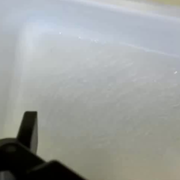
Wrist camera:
the spot at pixel (12, 119) distance from lens	576 millimeters
further back: the white sink at (101, 80) or the spot at pixel (110, 19)	the white sink at (101, 80)
the spot at pixel (146, 115) depth (from camera)	572 millimeters
